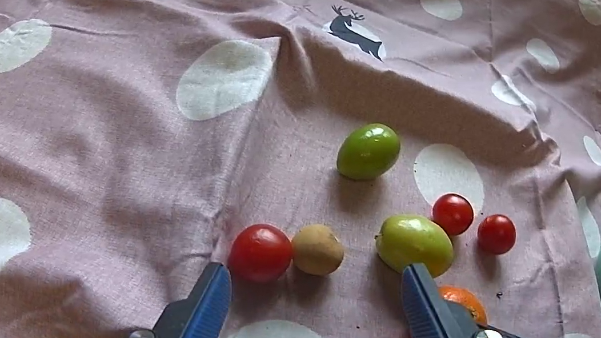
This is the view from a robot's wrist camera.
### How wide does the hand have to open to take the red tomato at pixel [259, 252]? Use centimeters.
About 2.9 centimeters, judging by the image.

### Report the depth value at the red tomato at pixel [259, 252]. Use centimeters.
I'd estimate 15.8 centimeters.

